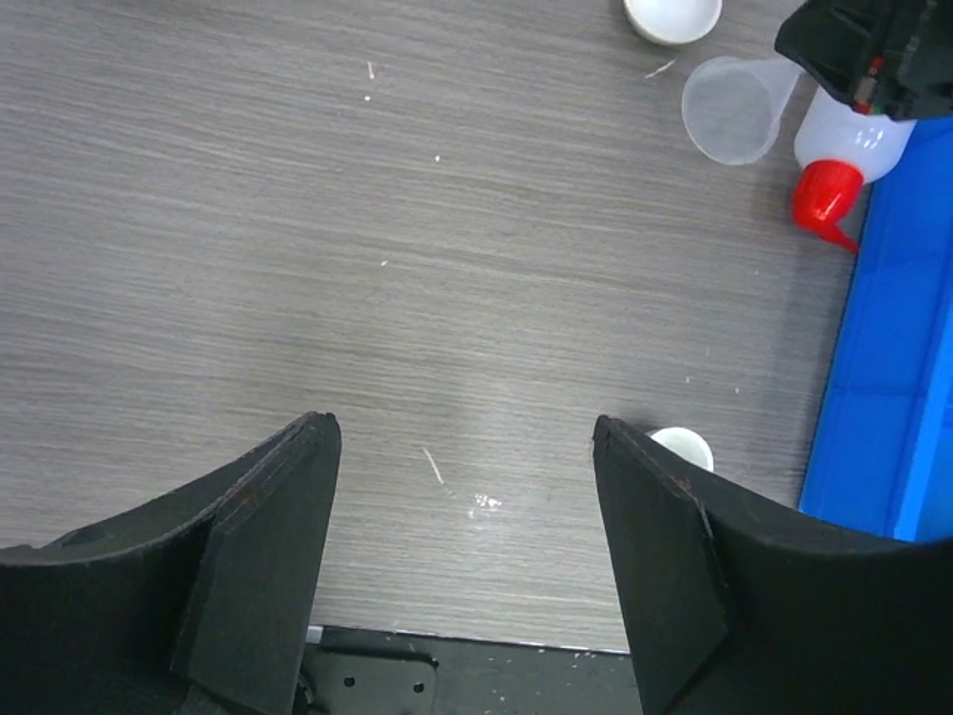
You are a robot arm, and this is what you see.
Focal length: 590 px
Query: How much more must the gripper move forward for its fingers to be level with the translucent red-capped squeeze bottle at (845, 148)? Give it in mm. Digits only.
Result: 230
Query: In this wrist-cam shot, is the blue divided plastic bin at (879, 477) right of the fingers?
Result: yes
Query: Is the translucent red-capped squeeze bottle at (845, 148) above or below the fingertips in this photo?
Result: above
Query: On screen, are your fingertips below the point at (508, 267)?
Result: yes
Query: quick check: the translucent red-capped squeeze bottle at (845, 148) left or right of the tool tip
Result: right
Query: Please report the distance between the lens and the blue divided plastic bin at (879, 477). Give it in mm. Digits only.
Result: 318
